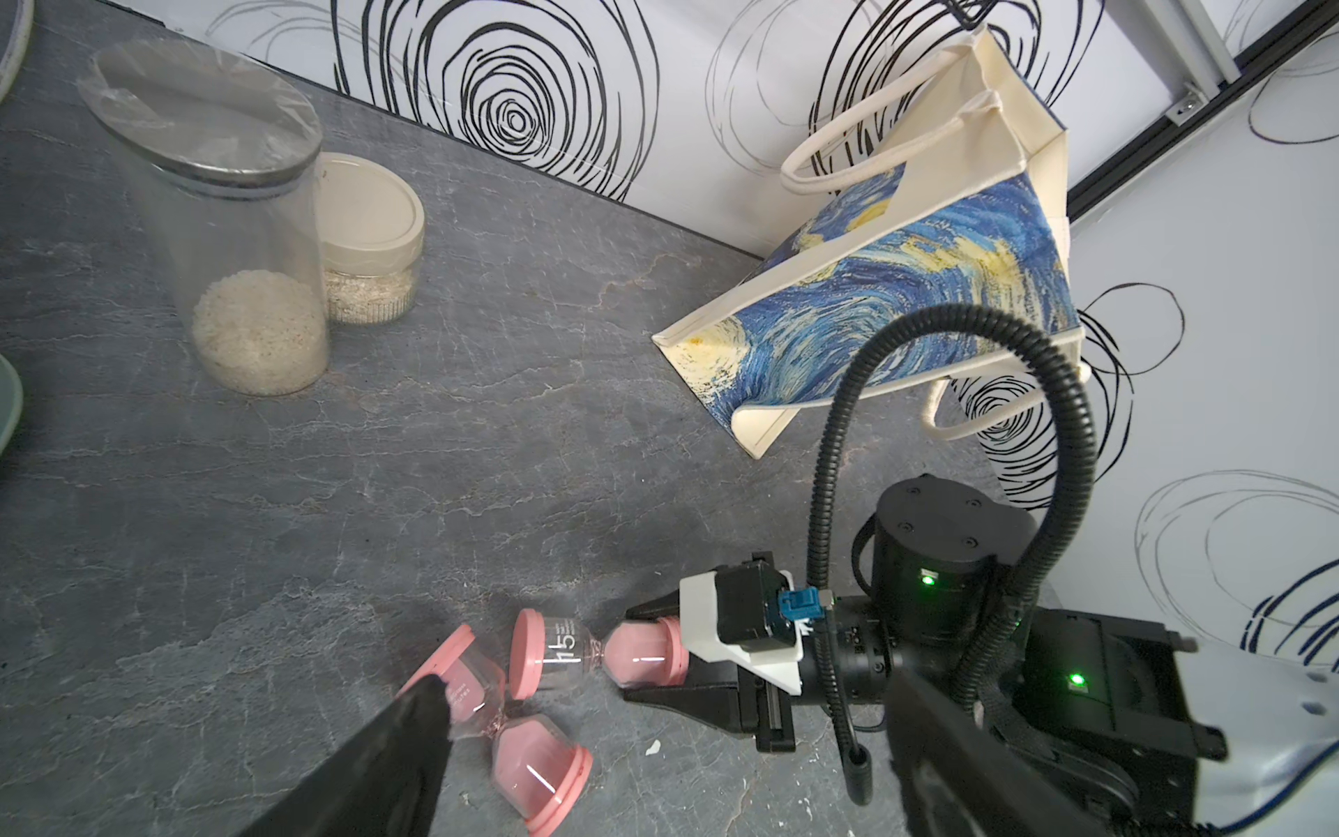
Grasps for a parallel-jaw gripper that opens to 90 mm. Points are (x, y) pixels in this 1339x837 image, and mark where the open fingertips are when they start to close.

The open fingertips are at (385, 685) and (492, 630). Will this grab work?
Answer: Yes

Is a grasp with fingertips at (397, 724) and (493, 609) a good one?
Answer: Yes

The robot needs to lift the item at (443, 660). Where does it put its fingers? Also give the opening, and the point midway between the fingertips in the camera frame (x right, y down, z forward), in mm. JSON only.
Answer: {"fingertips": [[377, 709], [497, 614]], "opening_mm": 69, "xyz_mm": [-122, 120, 256]}

